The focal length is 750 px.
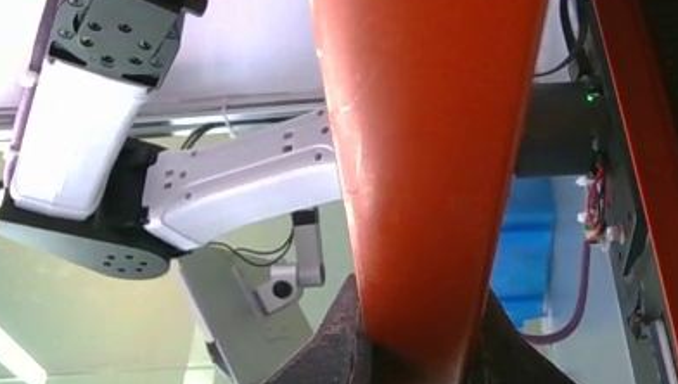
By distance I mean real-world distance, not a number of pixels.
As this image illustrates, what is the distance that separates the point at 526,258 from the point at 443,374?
0.754 metres

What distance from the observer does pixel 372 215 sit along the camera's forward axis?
8.3 cm

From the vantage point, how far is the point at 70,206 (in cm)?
51.4

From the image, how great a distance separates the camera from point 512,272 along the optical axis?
853mm

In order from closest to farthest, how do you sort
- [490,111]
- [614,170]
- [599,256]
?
[490,111]
[614,170]
[599,256]

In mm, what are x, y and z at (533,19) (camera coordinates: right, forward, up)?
(16, 59, 14)

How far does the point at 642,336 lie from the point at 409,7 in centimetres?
41.5

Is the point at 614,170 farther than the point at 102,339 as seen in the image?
No

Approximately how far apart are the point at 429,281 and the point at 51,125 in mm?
389

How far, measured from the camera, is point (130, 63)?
0.385 m

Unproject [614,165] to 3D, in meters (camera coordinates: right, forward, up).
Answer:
(0.171, 0.445, 0.017)

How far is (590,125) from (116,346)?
178.5 centimetres

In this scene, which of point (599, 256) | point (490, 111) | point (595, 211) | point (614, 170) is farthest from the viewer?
point (599, 256)

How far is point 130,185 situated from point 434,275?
502mm

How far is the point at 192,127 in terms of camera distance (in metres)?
0.954

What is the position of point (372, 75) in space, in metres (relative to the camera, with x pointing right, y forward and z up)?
(0.003, 0.067, 0.010)

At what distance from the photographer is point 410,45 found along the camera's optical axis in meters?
0.063

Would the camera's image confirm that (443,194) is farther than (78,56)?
No

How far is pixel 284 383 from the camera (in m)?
0.090

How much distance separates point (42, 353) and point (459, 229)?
2.169 meters

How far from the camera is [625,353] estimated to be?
0.479 m

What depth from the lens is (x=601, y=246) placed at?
1.741 feet

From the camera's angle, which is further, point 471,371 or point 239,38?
point 239,38
